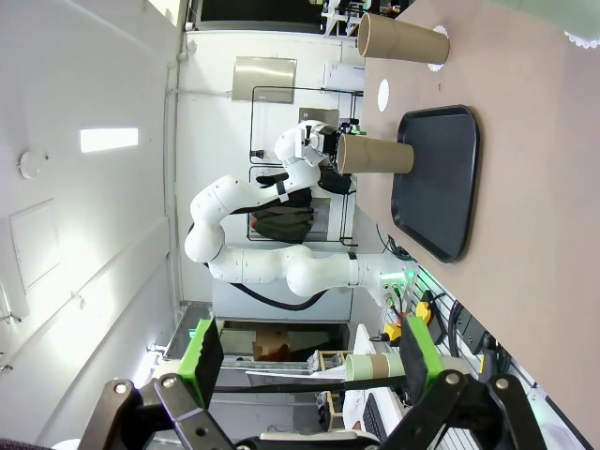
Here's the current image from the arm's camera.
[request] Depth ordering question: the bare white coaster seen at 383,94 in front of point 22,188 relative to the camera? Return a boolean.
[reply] True
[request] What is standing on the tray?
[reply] A brown cylinder that looks like cardboard is standing on the tray.
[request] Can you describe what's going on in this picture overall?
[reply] The view is turned on its side and shows a workspace with a white jointed robot arm beside a brown table. The table holds a dark tray, brown cylinders and white round mats, and a gripper with green-edged fingers shows at the edge of the picture. Behind them are white walls, hanging dark clothing and a cluttered work area.
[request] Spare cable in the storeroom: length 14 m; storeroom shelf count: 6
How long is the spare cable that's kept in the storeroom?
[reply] 14 m
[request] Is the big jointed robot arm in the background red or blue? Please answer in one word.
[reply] White
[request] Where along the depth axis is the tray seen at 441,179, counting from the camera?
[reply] In this image, the depth of the tray seen at 441,179 is roughly 0.58 m.
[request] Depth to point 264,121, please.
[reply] Point 264,121 sits 4.14 m from the camera.
